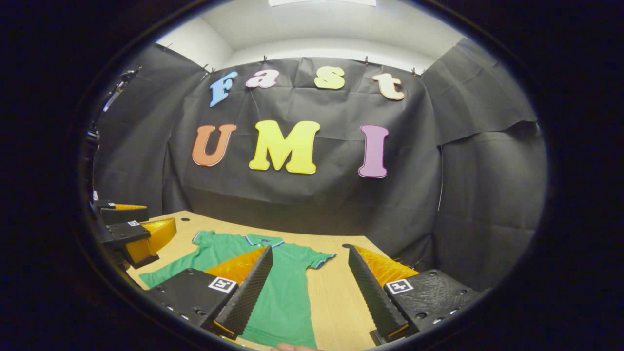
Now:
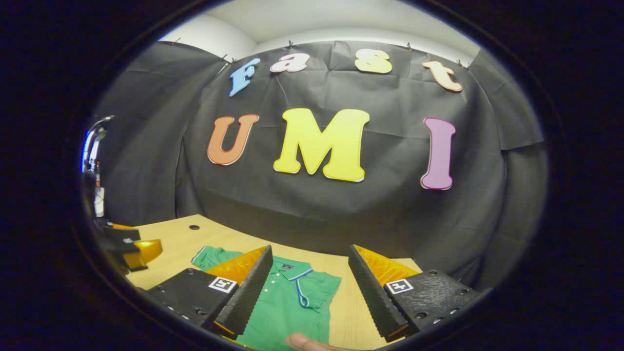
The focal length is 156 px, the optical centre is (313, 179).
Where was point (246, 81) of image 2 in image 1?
[225, 93]
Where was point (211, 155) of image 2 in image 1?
[196, 158]
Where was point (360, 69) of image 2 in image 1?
[318, 86]
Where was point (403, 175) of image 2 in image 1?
[344, 167]
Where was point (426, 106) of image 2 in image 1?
[366, 115]
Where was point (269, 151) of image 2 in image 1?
[245, 154]
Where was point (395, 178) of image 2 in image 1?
[338, 170]
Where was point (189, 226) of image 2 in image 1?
[181, 218]
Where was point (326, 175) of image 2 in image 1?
[289, 170]
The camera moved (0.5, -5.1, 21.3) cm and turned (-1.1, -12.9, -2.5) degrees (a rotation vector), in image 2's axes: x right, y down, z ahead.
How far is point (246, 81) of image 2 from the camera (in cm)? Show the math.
Same point in image 1: (225, 93)
Lens distortion: too large to triangulate
Depth by eye ≈ 72.0 cm
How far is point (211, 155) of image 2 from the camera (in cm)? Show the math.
Same point in image 1: (196, 158)
Lens distortion: too large to triangulate
Depth by eye ≈ 69.1 cm
